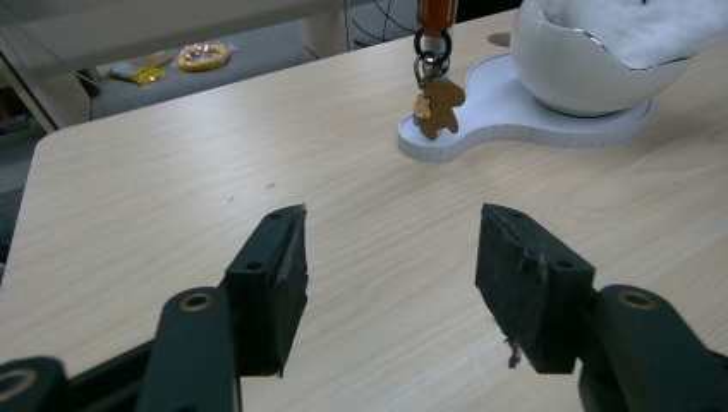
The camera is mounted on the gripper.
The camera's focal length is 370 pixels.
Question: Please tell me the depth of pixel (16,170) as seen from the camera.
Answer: Approx. 54.3 inches

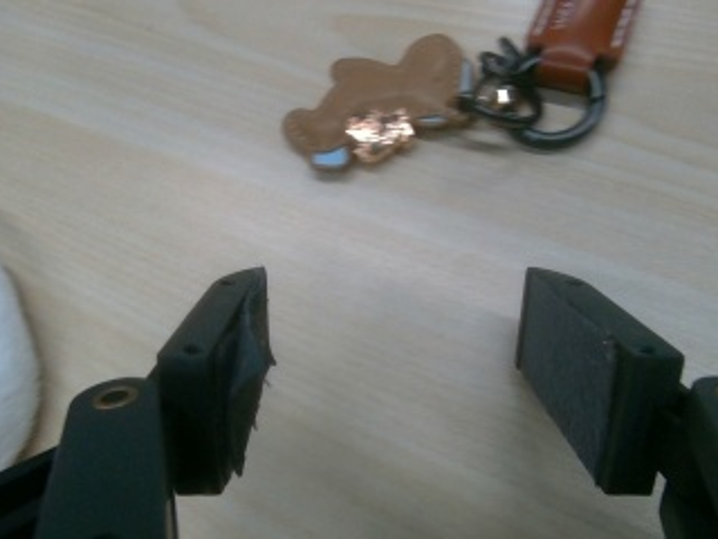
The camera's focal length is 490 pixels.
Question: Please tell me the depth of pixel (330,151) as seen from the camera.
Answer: Approx. 5.7 inches

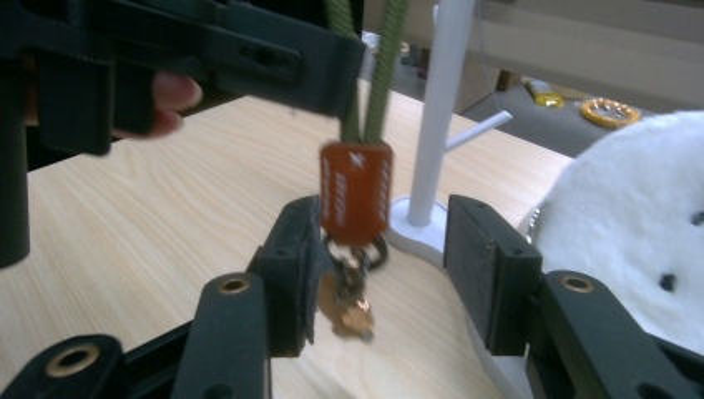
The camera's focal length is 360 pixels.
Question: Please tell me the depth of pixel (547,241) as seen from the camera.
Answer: Approx. 7.2 inches

